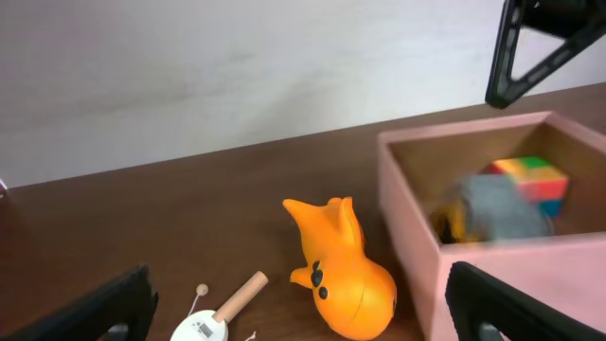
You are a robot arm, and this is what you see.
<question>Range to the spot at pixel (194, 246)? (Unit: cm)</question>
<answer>37.9</answer>
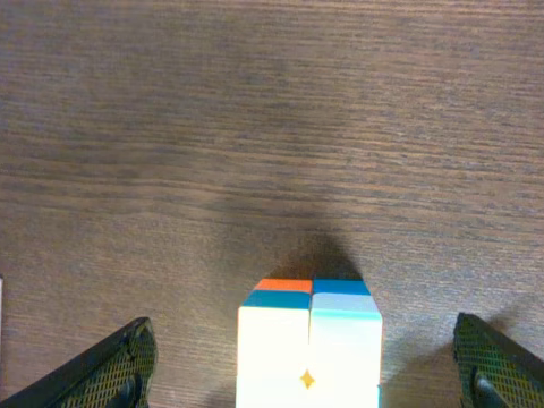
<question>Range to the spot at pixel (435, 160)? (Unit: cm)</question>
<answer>16.6</answer>
